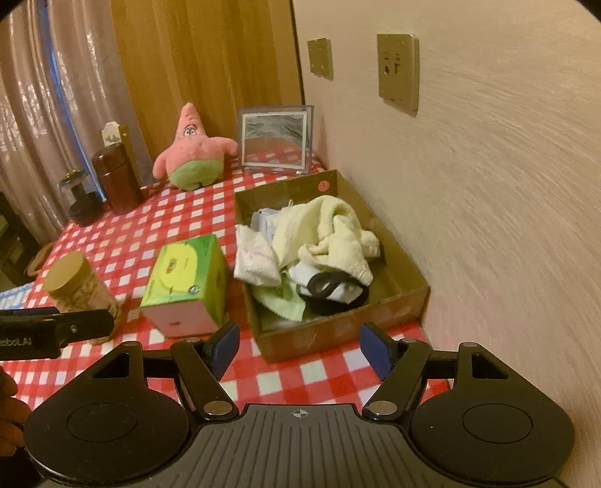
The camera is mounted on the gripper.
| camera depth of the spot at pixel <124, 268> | 0.531 m |
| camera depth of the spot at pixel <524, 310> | 0.170 m |
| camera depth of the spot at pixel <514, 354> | 0.183 m |
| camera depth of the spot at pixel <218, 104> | 0.714 m |
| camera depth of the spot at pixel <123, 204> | 0.692 m |
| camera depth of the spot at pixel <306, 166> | 0.671 m |
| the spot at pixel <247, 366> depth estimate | 0.352 m |
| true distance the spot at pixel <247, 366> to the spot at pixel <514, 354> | 0.314 m |
